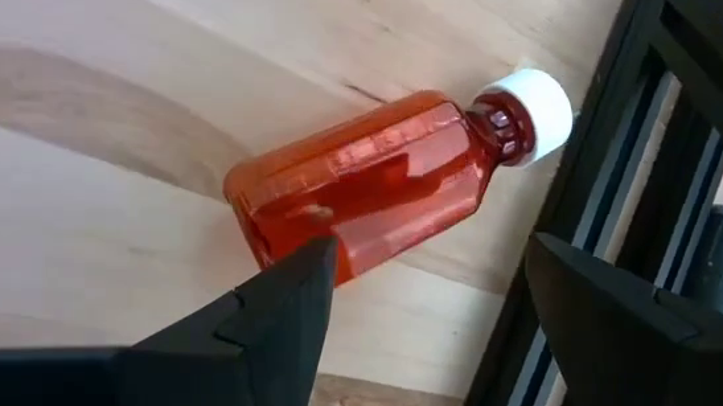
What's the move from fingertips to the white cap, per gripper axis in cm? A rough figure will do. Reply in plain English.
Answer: 3 cm to the right, 4 cm up and 5 cm forward to get there.
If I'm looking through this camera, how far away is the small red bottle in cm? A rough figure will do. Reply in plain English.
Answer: I'd estimate 12 cm.
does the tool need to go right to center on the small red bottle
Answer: No
